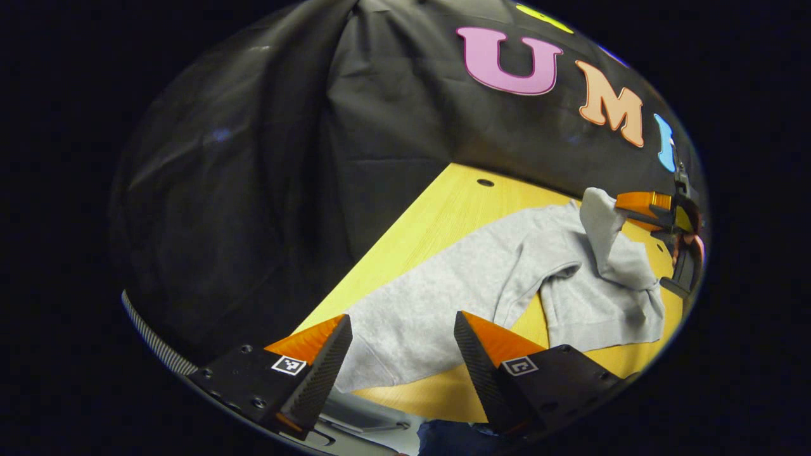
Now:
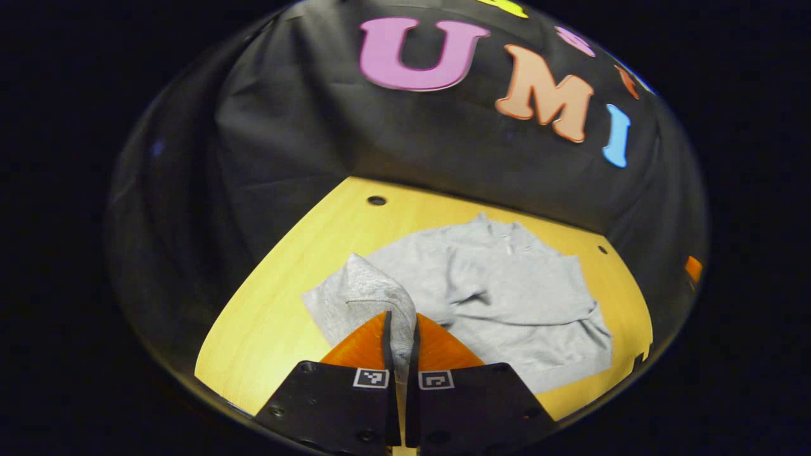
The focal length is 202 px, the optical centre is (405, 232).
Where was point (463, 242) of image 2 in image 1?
[565, 220]
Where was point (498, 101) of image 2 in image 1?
[580, 108]
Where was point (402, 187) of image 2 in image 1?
[498, 175]
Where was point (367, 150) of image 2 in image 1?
[474, 140]
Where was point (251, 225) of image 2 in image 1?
[352, 200]
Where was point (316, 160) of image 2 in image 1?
[427, 144]
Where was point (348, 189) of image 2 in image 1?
[456, 172]
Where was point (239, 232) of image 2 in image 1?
[337, 206]
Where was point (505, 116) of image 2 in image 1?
[586, 121]
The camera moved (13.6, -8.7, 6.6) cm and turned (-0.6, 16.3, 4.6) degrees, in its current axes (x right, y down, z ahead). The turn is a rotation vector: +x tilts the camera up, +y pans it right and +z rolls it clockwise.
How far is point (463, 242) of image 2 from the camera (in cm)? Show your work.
Match in image 1: (565, 220)
Lens distortion: too large to triangulate
Depth ≈ 40.9 cm
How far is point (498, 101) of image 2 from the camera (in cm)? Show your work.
Match in image 1: (580, 108)
Lens distortion: too large to triangulate
Depth ≈ 36.6 cm
